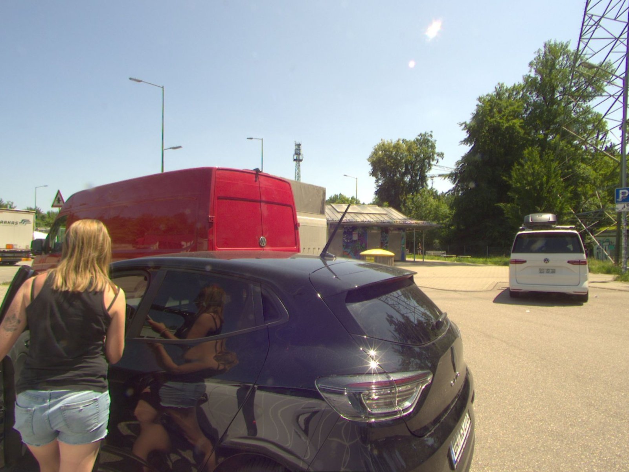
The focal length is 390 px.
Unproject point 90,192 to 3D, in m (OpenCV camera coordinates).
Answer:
(-4.07, -0.76, 7.18)

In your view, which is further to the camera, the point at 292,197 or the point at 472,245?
the point at 472,245

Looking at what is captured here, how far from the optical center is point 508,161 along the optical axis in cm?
5127

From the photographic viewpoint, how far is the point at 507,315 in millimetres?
8234

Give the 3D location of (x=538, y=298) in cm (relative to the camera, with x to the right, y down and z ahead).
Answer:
(643, 171, 1083)

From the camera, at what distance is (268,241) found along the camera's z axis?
5663mm

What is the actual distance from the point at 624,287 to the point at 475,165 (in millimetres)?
42191

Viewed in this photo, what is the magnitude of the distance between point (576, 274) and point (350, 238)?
20.4 metres

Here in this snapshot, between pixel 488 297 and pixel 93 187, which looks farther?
pixel 488 297

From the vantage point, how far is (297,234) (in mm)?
6213

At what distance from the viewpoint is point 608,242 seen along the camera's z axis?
3598 cm

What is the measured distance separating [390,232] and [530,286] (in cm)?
2026

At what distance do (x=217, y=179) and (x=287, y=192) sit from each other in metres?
1.32

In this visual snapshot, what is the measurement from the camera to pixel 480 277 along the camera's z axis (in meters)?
17.3

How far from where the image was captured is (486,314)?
27.1 feet

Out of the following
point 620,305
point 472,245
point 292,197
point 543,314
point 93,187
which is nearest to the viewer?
point 292,197

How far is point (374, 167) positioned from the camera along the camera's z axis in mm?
64106

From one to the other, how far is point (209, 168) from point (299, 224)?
1725mm

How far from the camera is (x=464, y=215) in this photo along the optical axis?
2062 inches

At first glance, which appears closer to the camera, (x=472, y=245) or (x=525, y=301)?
(x=525, y=301)

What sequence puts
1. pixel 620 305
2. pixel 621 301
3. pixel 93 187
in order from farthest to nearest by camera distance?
pixel 621 301
pixel 620 305
pixel 93 187

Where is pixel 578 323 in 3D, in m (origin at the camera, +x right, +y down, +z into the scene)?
(5.05, 1.61, 7.18)

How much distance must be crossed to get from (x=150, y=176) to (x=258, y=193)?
67.4 inches
